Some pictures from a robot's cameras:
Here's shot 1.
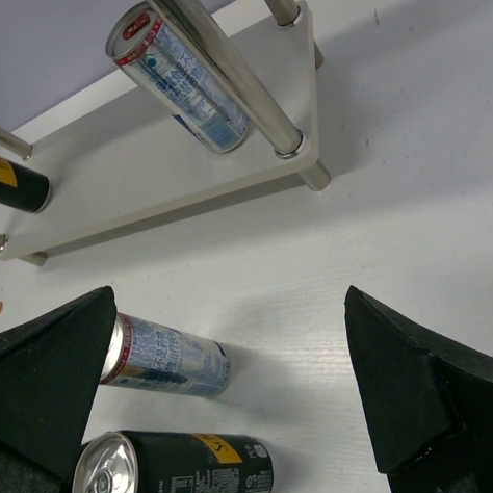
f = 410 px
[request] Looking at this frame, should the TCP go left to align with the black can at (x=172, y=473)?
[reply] yes
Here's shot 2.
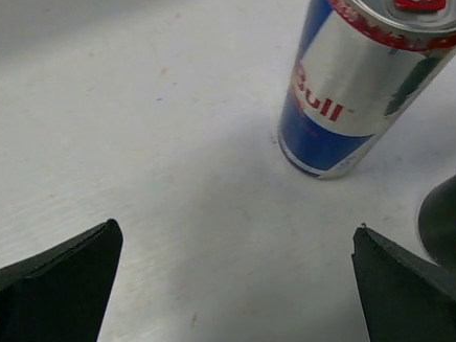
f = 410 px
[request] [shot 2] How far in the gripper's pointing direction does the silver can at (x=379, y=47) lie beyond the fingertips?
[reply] 2.5 cm
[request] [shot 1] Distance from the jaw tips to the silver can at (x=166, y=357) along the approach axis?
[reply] 5.2 cm
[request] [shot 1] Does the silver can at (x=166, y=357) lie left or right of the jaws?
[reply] left
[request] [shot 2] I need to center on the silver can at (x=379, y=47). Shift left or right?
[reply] right
